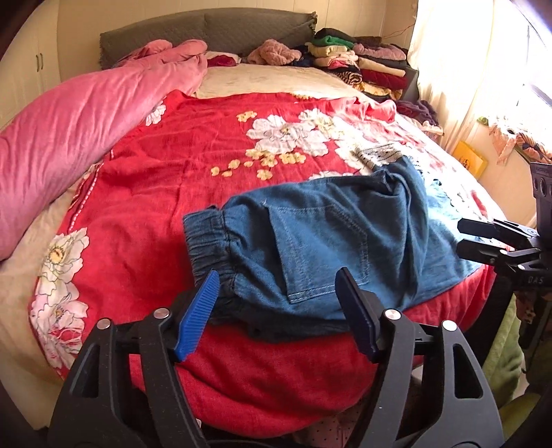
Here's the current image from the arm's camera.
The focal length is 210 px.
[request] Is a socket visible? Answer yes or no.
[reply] No
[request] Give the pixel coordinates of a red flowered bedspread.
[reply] (179, 179)
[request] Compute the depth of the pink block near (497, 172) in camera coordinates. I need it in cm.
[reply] Not in this picture
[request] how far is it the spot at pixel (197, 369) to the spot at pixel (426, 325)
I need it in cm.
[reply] 17.4 centimetres
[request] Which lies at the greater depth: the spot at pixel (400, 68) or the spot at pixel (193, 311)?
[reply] The spot at pixel (400, 68)
